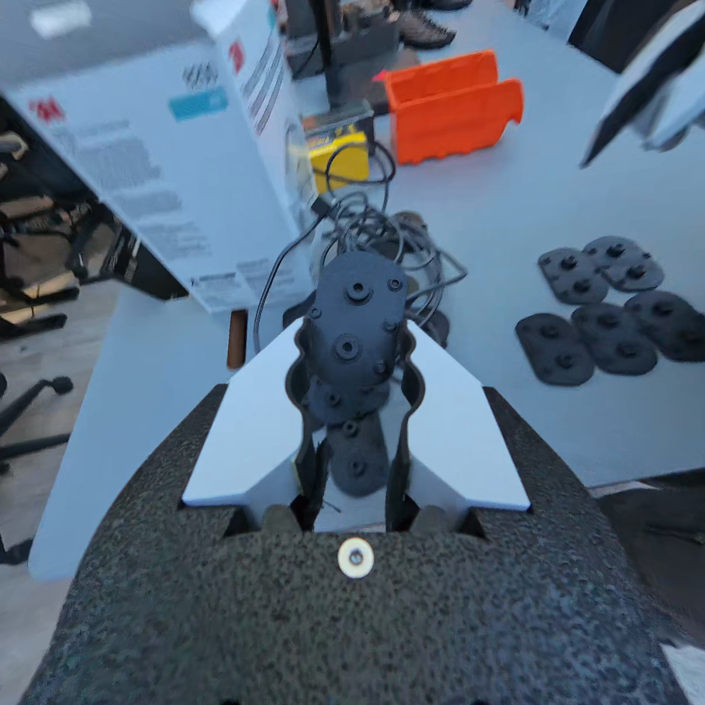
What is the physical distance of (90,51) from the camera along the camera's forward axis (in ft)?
0.498

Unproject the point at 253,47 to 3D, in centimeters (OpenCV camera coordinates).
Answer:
(-6.4, -19.7, 19.1)

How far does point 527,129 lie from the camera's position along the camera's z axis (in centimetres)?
42.4

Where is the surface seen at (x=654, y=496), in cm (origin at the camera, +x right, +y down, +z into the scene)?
(39.3, 18.8, 38.6)

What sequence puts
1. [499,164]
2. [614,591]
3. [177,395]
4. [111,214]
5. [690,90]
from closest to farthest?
[614,591] → [690,90] → [177,395] → [499,164] → [111,214]

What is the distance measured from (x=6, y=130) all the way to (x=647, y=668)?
7.294 ft

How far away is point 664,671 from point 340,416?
0.698ft

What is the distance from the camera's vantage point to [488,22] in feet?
2.085

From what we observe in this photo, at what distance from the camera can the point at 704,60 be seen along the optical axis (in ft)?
0.465

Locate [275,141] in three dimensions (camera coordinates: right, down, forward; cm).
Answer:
(-5.7, -15.7, 22.1)

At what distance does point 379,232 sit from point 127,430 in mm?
342

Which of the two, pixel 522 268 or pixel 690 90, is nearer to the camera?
pixel 690 90

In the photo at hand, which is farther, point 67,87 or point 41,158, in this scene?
point 41,158

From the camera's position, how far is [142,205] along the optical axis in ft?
0.739

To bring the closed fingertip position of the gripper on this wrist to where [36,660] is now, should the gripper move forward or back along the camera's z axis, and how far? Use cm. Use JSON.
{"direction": "forward", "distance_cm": 67.3}

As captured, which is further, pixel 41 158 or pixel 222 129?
pixel 41 158

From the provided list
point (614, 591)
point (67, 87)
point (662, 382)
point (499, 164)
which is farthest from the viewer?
point (499, 164)

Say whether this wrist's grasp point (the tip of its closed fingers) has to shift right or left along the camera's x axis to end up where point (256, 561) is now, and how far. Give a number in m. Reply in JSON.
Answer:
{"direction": "left", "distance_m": 0.016}

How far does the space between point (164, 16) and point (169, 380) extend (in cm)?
27.0

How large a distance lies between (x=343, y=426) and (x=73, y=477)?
0.253 m

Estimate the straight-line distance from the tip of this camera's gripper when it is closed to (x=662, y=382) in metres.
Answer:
0.255

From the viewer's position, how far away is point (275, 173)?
8.69 inches

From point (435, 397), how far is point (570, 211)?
371 millimetres

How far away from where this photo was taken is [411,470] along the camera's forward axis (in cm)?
7.1

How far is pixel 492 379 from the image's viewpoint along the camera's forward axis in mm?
252

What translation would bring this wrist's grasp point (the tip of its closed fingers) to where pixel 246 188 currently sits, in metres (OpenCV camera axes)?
(-0.079, -0.107, 0.067)

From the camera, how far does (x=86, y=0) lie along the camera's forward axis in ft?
0.444
